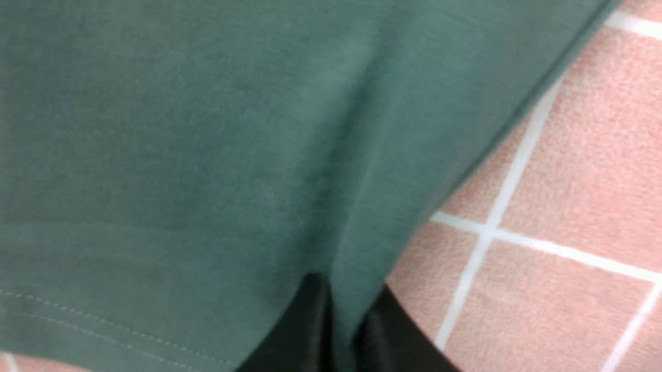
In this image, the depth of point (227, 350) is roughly 125 mm.
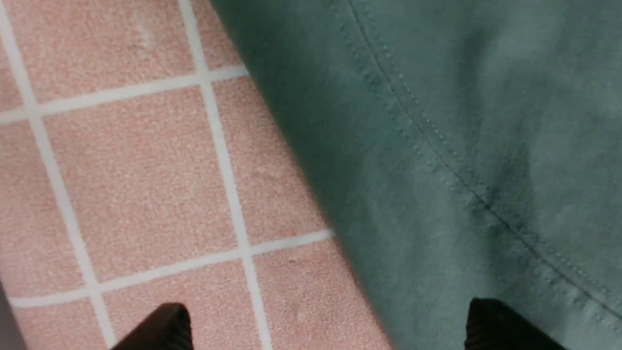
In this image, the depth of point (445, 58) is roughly 140 mm.
